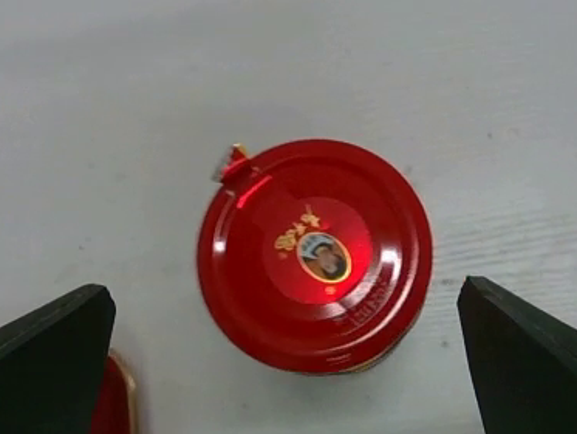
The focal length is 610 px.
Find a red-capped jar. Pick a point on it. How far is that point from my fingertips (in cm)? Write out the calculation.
Where the fingertips would meet: at (283, 295), depth ≈ 14.9 cm
Red-capped jar: at (313, 237), depth ≈ 16.7 cm
Ahead = object depth - fingertip depth = 16.7 - 14.9 = 1.8 cm
Right of the fingertips ≈ 0.7 cm
Down from the fingertips ≈ -1.3 cm
Distance = sqrt(ahead^2 + right^2 + down^2) = sqrt(1.8^2 + 0.7^2 + (-1.3)^2) = 2.3 cm
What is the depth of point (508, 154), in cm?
30.6
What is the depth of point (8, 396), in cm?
9.7
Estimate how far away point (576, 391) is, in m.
0.086
